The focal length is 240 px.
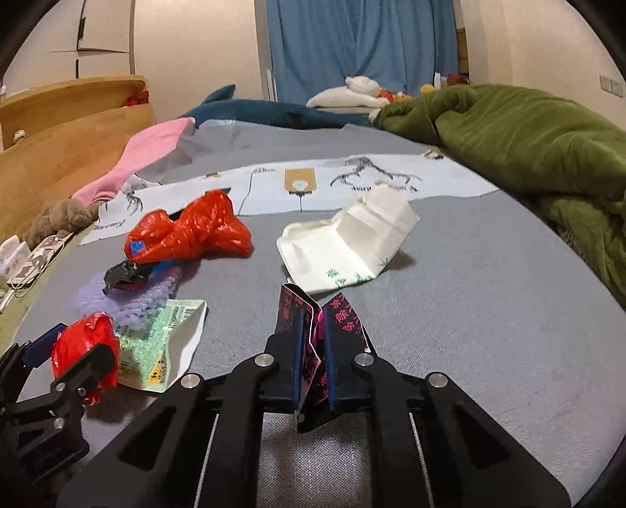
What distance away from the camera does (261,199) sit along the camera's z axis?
0.39 m

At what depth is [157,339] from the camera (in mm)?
165

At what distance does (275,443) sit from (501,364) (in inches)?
6.40

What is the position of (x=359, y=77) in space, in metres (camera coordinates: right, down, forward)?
(0.276, -1.068, 1.122)

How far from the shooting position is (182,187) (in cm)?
48.2

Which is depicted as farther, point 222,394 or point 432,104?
point 432,104

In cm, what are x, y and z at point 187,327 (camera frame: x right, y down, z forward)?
(-10.6, 6.0, 17.7)

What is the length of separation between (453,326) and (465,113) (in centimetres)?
76.1

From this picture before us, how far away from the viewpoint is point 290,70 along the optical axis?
4.759ft

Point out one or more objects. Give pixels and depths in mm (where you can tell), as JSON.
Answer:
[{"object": "white paper carton", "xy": [348, 244], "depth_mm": 251}, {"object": "black-and-pink wrapper", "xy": [340, 317]}, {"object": "green blanket", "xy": [527, 148]}]

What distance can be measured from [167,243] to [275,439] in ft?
0.64

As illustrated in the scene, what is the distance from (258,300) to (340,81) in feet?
6.45

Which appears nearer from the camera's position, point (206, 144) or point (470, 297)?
point (470, 297)

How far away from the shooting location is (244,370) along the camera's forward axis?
7.0 centimetres

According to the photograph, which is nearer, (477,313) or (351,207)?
(477,313)

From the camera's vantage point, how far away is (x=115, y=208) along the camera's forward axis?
16.95 inches

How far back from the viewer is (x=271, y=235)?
0.967 feet

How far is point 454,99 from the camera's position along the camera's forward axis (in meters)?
0.58
